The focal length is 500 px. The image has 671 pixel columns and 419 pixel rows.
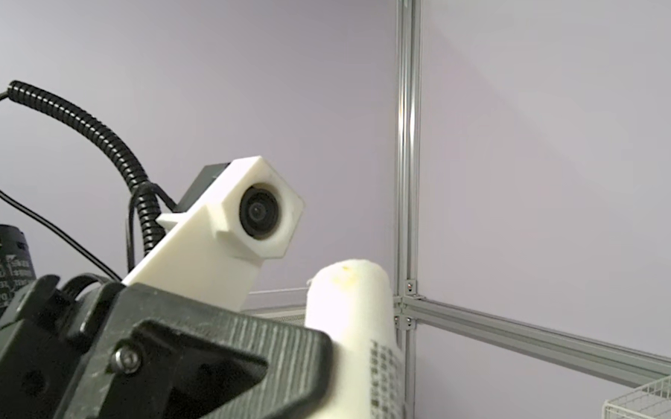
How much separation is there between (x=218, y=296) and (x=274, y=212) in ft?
0.13

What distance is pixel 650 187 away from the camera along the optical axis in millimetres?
579

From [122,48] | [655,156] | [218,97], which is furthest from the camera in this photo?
[218,97]

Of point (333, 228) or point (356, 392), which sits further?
point (333, 228)

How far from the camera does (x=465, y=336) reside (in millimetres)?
843

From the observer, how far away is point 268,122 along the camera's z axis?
2.728 ft

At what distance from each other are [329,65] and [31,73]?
0.45 metres

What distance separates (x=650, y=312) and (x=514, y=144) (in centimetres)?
28.7

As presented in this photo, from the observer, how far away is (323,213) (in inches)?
34.79

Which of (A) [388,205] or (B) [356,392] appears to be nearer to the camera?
(B) [356,392]

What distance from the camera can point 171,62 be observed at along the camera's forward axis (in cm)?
75.6

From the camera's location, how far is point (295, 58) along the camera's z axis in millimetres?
856

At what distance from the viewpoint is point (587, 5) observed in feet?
2.14

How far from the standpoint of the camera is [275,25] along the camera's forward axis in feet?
2.75

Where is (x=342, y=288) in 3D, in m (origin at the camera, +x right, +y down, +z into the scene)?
(0.002, 0.019, 0.129)

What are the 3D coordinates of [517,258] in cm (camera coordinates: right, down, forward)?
(27.4, 6.9, 74.6)

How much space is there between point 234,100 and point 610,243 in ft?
1.87

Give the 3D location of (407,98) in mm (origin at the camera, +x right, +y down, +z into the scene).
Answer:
(136, -192, 950)

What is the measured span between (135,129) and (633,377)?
2.363ft

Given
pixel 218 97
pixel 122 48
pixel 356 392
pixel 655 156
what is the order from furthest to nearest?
pixel 218 97 → pixel 122 48 → pixel 655 156 → pixel 356 392

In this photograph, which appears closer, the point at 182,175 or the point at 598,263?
the point at 598,263

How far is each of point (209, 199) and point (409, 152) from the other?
0.78m

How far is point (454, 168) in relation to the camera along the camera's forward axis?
2.847ft
